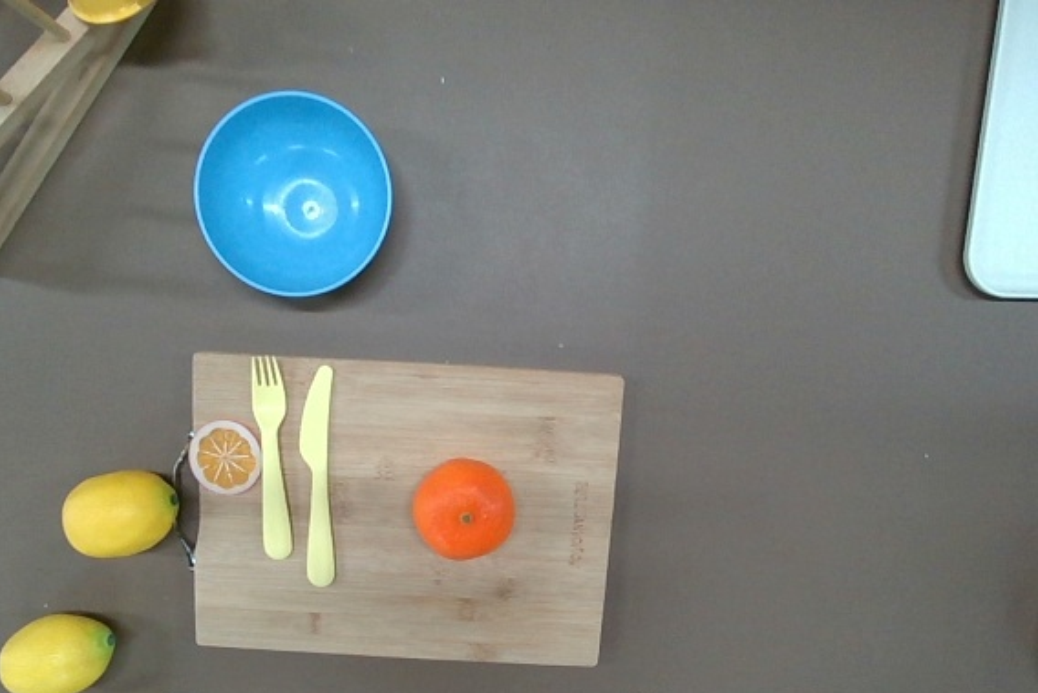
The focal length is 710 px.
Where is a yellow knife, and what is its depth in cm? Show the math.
Location: (317, 410)
Opposite edges: (315, 375), (317, 586)
Size in the image = √((317 - 315)² + (586 - 375)²) = 211 px
Physical size ≈ 16.6 cm
Depth = focal length × physical size / size in the image = 710 × 16.6 / 211 = 55.9 cm
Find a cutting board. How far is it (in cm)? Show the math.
Location: (523, 604)
Opposite edges: (200, 498), (611, 522)
Size in the image = √((611 - 200)² + (522 - 498)²) = 412 px
Physical size ≈ 32.3 cm
Depth = focal length × physical size / size in the image = 710 × 32.3 / 412 = 55.7 cm
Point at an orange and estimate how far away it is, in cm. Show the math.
Location: (463, 503)
Opposite edges: (413, 508), (514, 508)
Size in the image = 514 - 413 = 101 px
Physical size ≈ 7.2 cm
Depth = focal length × physical size / size in the image = 710 × 7.2 / 101 = 50.6 cm
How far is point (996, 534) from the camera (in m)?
0.57
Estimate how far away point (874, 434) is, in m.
0.56
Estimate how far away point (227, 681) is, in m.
0.59
